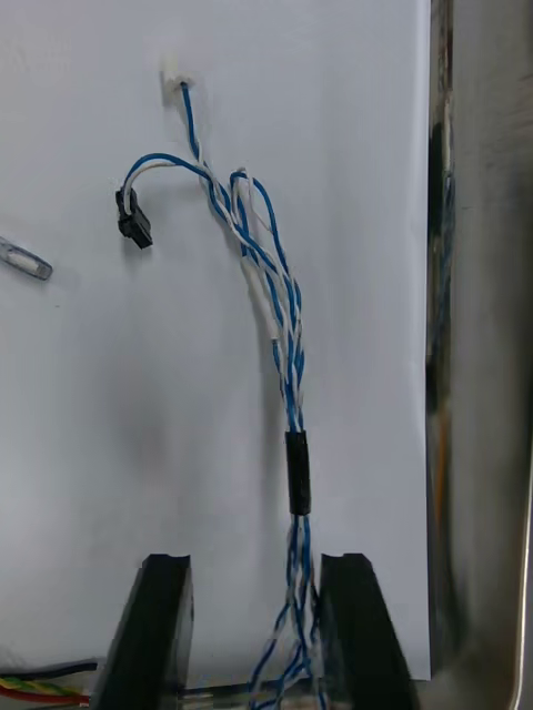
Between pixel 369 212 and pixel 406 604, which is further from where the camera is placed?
pixel 406 604

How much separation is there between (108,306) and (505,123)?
0.340 feet

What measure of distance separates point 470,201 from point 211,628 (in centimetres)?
14.9

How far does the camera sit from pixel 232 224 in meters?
0.111

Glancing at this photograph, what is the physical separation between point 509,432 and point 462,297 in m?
0.036

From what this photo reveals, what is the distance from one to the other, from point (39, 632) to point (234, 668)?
6.5cm

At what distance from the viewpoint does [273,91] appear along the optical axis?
104 mm

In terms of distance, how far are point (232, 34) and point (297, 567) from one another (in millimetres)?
148

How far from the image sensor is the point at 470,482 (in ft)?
0.407

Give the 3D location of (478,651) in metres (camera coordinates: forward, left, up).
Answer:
(0.130, -0.066, -0.089)

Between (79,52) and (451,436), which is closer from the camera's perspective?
(79,52)

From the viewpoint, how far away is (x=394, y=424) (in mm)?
129

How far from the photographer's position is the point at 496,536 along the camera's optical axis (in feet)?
0.387

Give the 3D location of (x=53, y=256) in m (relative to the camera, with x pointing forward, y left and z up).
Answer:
(0.110, 0.051, 0.025)

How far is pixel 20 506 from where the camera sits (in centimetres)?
12.6

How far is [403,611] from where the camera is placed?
0.477ft

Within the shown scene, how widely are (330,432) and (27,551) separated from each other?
98mm

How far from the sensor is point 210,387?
0.122m

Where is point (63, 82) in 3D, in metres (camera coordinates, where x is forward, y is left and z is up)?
(0.100, 0.045, 0.063)

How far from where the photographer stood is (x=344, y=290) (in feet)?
0.387

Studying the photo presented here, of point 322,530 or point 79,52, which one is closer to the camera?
point 79,52
